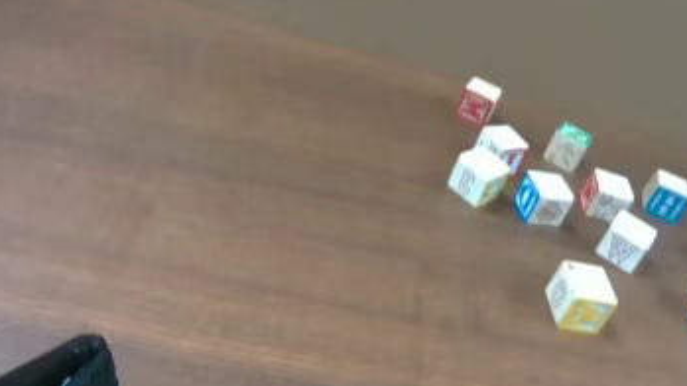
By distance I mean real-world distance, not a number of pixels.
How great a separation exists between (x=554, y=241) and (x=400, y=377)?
0.609 feet

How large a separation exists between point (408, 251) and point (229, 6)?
32.8cm

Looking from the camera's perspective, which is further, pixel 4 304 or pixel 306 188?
pixel 306 188

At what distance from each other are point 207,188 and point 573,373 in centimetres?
24.6

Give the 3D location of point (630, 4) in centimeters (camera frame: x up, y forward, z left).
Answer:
(18.1, 57.5, -27.8)

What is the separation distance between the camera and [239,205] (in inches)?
16.04

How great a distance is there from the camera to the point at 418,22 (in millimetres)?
605

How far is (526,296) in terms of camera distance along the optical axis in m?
0.41

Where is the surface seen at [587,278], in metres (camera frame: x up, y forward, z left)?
(-0.053, 0.384, -0.151)

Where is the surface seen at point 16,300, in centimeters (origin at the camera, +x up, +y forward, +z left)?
(-4.8, 31.9, 14.8)

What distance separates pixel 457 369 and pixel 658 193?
280 mm

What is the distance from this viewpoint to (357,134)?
50.3 centimetres

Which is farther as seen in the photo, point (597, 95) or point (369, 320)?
point (597, 95)

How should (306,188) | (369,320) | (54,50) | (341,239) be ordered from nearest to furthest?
(369,320) → (341,239) → (306,188) → (54,50)

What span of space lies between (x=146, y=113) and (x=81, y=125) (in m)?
0.04

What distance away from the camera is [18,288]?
325mm

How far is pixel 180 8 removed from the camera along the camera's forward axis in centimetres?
59.8

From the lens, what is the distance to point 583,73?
62.4 cm

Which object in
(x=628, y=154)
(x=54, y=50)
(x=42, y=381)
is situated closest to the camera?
(x=42, y=381)

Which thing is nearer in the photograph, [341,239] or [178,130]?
[341,239]

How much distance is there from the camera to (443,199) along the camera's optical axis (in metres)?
0.47

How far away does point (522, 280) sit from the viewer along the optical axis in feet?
1.36

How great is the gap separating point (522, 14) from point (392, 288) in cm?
34.1
